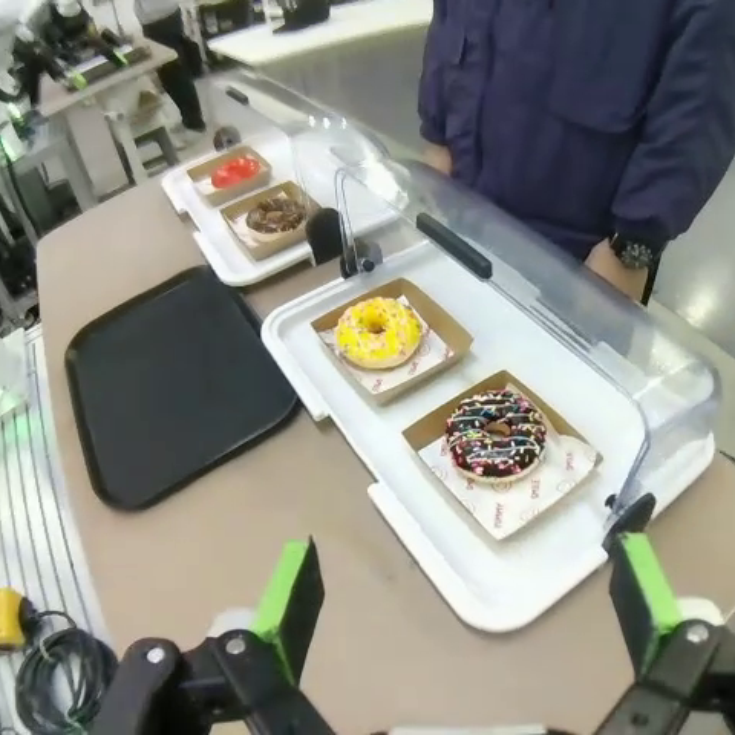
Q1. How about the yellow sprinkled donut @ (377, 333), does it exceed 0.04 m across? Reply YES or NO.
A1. YES

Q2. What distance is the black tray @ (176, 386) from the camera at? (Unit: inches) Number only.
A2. 23.9

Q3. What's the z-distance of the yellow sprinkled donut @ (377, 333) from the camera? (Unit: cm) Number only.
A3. 62.1

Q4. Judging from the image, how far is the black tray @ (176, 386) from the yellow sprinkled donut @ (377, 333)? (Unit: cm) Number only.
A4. 25.2

